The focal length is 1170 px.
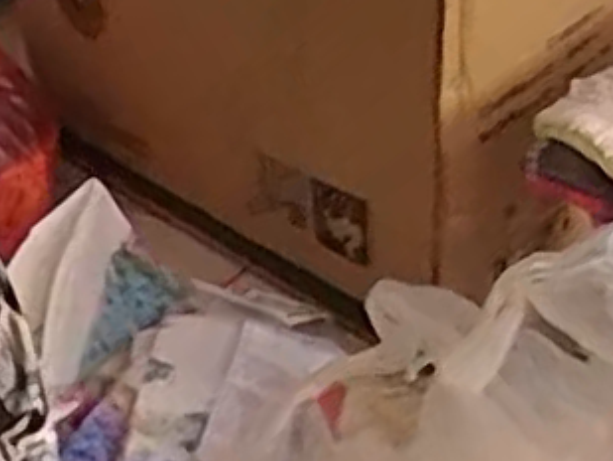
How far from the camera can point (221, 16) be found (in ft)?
2.922

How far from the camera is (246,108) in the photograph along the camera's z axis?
907 mm

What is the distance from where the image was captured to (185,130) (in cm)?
96.7

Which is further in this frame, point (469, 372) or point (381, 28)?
point (381, 28)

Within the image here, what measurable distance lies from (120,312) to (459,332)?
0.348m

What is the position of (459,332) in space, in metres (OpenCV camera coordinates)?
(0.090, 0.060, 0.683)

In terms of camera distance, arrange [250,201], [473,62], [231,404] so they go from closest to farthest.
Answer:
[473,62] < [231,404] < [250,201]

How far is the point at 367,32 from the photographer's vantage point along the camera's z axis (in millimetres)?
782

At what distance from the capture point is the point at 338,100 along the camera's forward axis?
0.836 metres

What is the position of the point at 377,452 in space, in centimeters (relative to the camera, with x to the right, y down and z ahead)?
(4.5, 13.7, 72.7)

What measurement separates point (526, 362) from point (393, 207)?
0.667 feet

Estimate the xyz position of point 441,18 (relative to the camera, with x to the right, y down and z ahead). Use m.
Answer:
(0.084, -0.132, 0.726)

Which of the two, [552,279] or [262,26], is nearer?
[552,279]

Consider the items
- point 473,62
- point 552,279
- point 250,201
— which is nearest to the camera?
point 552,279

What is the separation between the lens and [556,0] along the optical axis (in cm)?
81.4

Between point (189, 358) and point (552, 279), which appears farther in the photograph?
point (189, 358)

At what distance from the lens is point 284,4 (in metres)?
0.835

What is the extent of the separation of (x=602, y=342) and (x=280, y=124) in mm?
352

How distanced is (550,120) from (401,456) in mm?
225

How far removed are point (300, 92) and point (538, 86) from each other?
0.174m

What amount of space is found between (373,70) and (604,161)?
189 mm

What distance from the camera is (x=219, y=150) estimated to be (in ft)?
3.102

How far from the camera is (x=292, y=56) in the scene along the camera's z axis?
2.788 feet
